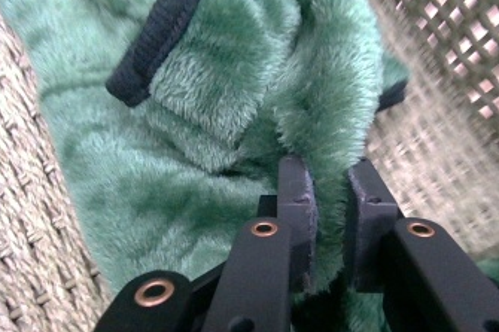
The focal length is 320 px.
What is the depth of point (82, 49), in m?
0.135
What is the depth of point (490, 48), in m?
0.138
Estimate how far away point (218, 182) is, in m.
0.122
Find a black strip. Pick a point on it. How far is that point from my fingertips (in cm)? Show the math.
Where the fingertips would meet: pixel (321, 179), depth ≈ 11.4 cm
Black strip: pixel (176, 5), depth ≈ 11.0 cm
Forward = object depth − fingertip depth = 11.0 − 11.4 = -0.4 cm
Right of the fingertips ≈ -5.0 cm
Down from the fingertips ≈ -6.0 cm
Straight-line distance = √(forward² + right² + down²) = √((-0.4)² + (-5.0)² + (-6.0)²) = 7.8 cm
